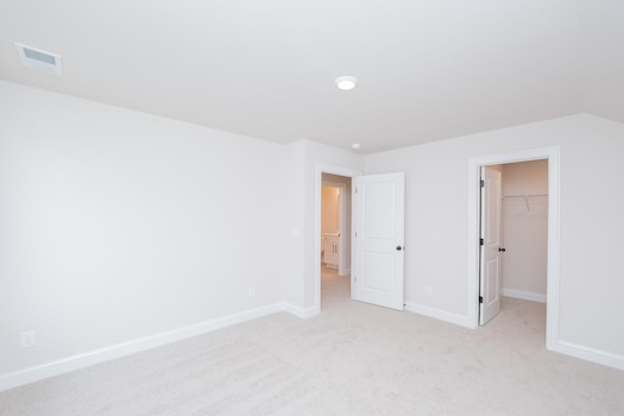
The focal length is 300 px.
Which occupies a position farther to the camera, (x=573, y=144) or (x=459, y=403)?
(x=573, y=144)

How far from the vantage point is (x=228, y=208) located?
3.81 m

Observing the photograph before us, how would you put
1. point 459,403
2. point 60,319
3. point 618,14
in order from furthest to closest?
point 60,319 → point 459,403 → point 618,14

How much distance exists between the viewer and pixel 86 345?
2.83m

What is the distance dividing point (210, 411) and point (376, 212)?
3279mm

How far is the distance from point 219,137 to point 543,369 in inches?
162

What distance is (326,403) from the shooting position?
7.03 ft

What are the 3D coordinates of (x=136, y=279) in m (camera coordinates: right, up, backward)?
(-1.75, -0.73, -3.13)

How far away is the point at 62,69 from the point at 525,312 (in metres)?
5.67

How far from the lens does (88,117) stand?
9.47 ft

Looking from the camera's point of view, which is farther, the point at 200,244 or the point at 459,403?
the point at 200,244

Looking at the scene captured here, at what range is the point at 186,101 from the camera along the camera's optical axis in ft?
9.31

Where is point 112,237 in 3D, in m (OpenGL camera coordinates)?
(-1.89, -0.28, -3.00)

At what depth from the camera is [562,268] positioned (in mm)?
2863

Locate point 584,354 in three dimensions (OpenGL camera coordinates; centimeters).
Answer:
(264, -142, -270)

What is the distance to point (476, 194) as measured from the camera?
3.59 meters

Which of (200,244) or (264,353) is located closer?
(264,353)

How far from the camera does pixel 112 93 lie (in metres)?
2.70

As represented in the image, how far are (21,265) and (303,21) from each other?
2879mm

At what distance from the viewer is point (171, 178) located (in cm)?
337

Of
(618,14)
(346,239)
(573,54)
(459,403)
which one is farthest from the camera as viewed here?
(346,239)

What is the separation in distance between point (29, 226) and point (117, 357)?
1394 millimetres

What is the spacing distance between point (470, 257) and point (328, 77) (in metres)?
2.78
